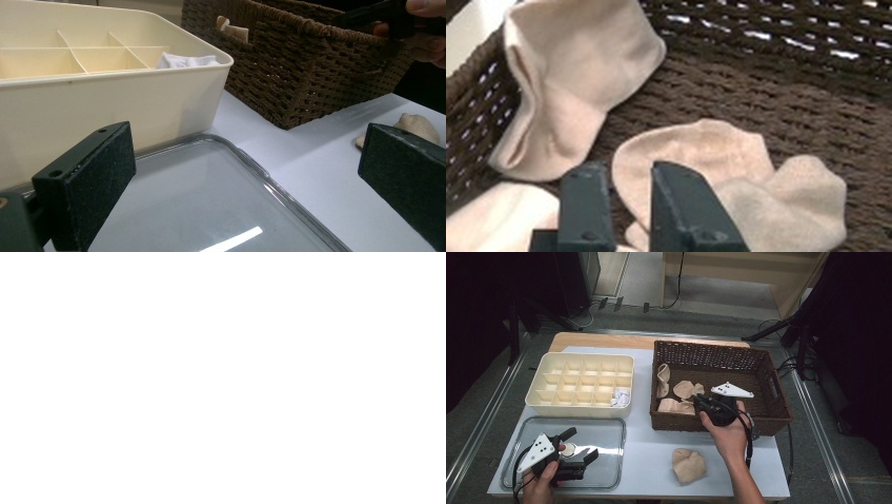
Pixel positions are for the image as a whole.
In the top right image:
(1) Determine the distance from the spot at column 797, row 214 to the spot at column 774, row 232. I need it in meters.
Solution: 0.017 m
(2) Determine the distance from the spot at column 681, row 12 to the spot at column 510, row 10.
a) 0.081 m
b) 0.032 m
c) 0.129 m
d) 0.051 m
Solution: c) 0.129 m
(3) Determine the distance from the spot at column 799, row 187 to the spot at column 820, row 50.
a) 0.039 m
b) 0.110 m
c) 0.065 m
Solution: b) 0.110 m
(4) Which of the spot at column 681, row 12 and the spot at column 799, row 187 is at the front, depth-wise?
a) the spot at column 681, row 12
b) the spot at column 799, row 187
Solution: b) the spot at column 799, row 187
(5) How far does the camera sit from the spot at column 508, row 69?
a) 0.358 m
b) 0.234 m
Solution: b) 0.234 m
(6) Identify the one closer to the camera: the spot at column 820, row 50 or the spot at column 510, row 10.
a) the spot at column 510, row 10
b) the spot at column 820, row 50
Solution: a) the spot at column 510, row 10
